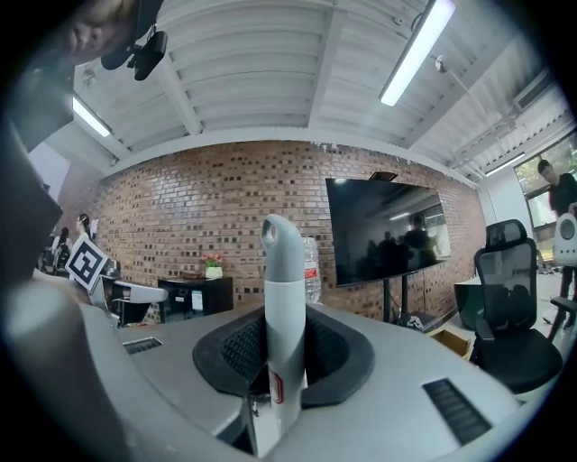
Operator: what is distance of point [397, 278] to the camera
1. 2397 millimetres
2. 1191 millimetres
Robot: 2. 1191 millimetres
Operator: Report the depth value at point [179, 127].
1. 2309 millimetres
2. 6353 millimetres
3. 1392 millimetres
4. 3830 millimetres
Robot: 3. 1392 millimetres
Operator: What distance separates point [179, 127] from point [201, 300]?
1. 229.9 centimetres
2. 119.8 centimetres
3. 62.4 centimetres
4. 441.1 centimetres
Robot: 1. 229.9 centimetres
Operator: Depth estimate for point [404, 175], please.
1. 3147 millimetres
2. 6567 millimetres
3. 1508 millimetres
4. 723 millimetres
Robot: 3. 1508 millimetres
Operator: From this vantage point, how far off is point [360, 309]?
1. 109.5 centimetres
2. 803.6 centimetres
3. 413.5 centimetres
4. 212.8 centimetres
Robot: 1. 109.5 centimetres
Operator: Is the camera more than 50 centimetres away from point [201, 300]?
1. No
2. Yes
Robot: 2. Yes
